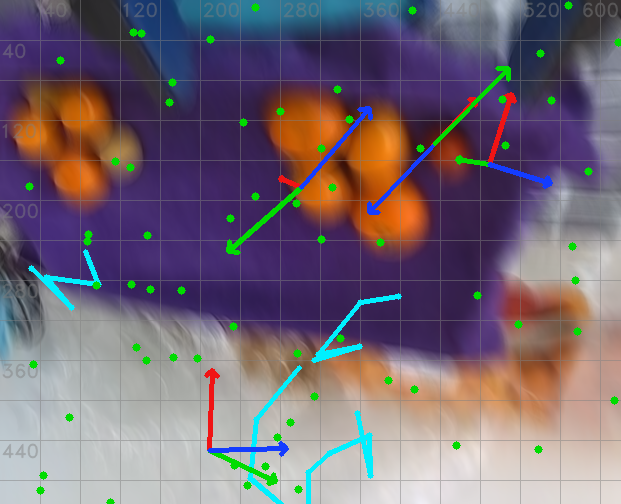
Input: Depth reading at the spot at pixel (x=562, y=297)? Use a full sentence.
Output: The photo places the spot at pixel (x=562, y=297) at a depth of 34.9 centimeters.
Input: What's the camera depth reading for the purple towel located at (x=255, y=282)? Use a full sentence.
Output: The camera sees the purple towel located at (x=255, y=282) at a depth of 38.6 centimeters.
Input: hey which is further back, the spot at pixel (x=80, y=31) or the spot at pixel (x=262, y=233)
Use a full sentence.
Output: As for the spot at pixel (x=80, y=31) and the spot at pixel (x=262, y=233), the farther away is the spot at pixel (x=262, y=233).
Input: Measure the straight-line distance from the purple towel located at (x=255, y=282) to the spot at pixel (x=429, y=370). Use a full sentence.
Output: The distance from the purple towel located at (x=255, y=282) to the spot at pixel (x=429, y=370) is 15.1 centimeters.
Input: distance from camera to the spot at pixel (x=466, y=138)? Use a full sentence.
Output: Along the camera's viewing axis, the spot at pixel (x=466, y=138) is 25.0 centimeters out.
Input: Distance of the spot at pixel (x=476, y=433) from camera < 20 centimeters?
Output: nope
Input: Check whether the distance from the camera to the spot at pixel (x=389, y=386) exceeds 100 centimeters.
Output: nope
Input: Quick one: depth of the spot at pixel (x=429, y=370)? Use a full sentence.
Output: The z-distance from the camera to the spot at pixel (x=429, y=370) is 39.1 centimeters.
